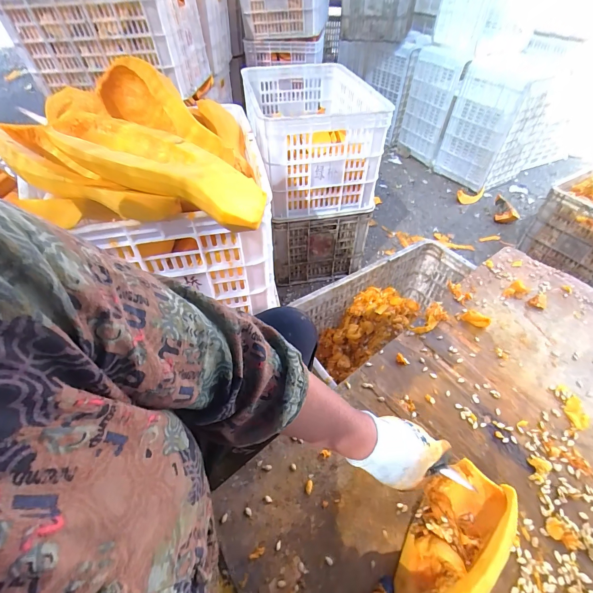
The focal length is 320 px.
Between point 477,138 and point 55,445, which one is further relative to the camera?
point 477,138

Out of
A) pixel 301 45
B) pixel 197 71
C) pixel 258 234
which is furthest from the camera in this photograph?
pixel 301 45

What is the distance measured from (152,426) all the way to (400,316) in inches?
28.79

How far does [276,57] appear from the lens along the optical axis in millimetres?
1376

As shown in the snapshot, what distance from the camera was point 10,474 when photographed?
5.81 inches

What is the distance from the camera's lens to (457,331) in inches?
25.86

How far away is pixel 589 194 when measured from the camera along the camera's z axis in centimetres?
108.9

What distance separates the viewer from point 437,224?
4.729ft

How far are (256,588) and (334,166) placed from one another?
34.67 inches

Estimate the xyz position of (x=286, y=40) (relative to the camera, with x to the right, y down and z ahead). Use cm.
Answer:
(-3.9, -102.4, 126.8)

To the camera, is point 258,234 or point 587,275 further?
point 587,275

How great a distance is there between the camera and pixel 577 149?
174.0cm

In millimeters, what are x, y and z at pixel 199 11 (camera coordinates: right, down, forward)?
(-306, -896, 997)

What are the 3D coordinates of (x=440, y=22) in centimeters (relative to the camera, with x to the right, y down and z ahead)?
(69.4, -132.0, 152.5)

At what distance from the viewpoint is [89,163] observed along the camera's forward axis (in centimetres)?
43.6

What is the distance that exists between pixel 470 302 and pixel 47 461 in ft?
2.453

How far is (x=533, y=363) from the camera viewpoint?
1.979 ft

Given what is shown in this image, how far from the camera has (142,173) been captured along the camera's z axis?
416mm

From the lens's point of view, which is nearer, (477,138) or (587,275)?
(587,275)

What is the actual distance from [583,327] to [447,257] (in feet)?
1.081

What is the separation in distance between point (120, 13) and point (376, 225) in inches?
41.90

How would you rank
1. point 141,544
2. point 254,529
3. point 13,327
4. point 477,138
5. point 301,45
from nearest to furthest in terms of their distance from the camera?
point 13,327
point 141,544
point 254,529
point 301,45
point 477,138

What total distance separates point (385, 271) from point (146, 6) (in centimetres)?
89.5
